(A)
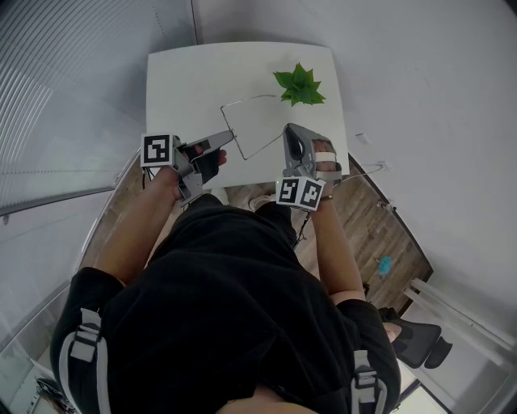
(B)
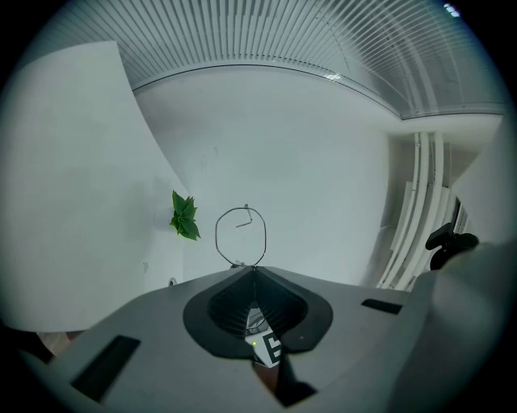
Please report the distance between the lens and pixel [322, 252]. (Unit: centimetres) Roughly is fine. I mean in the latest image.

69 centimetres

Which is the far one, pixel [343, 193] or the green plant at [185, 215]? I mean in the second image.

pixel [343, 193]

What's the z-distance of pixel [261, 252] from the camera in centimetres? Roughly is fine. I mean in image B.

66 centimetres

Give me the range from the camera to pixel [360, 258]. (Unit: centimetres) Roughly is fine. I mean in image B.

75 centimetres

